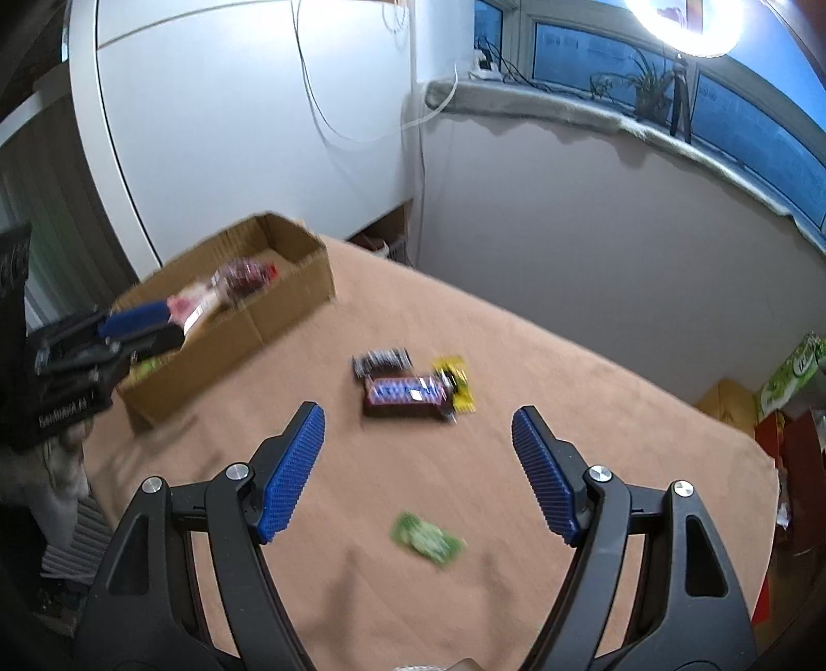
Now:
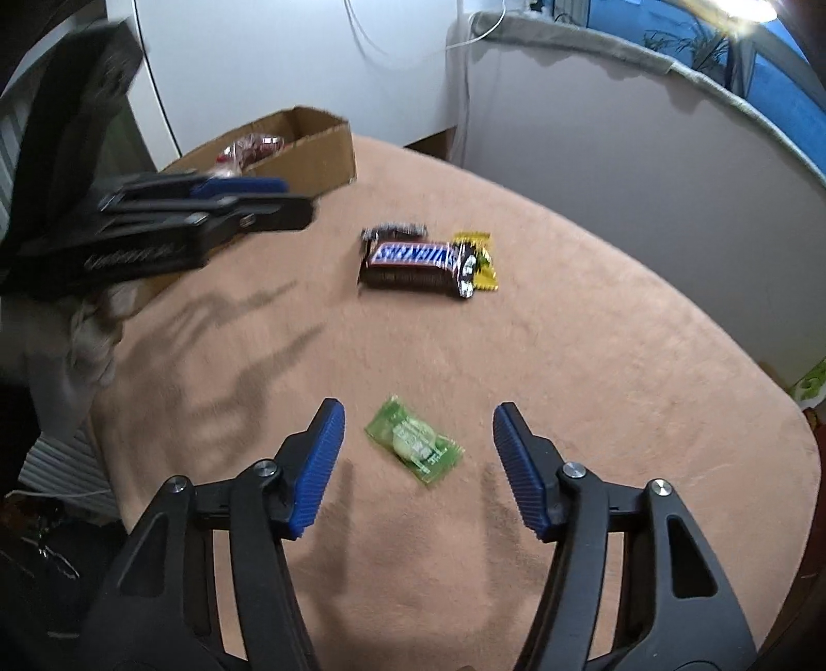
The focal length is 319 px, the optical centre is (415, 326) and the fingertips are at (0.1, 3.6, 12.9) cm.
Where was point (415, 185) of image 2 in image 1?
[391, 301]
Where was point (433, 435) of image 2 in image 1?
[440, 534]
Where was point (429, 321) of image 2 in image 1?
[423, 444]
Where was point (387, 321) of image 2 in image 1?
[389, 448]
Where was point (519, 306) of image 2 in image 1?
[492, 420]
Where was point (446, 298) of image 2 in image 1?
[433, 422]
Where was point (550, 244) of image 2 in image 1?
[514, 354]
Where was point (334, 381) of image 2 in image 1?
[356, 501]
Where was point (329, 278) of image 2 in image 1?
[331, 410]
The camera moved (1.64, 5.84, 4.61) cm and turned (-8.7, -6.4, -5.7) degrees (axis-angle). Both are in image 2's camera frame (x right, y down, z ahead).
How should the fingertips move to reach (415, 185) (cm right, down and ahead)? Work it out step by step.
Same point in image 1: (391, 301)
Lens distortion: too large to triangulate
Depth ≈ 28.4 cm
Right of the camera ≈ 0.0 cm
Down from the camera ≈ -13.6 cm
Offset = (right, down, depth) - fingertips = (0.0, -13.6, 28.4) - (0.1, 3.6, 12.9) = (-0.1, -17.2, 15.5) cm
If I closed now, would that point be between the fingertips? no
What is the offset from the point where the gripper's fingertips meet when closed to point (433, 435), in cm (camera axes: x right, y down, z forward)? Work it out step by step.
Same point in image 1: (440, 534)
Lens distortion: too large to triangulate
Depth ≈ 15.2 cm
Right of the camera ≈ 0.9 cm
Down from the camera ≈ 5.4 cm
Offset = (right, down, depth) - fingertips = (0.9, 5.4, 15.2) - (0.1, 3.6, 12.9) = (0.8, 1.8, 2.3) cm
If I closed now, would that point be between the fingertips? no
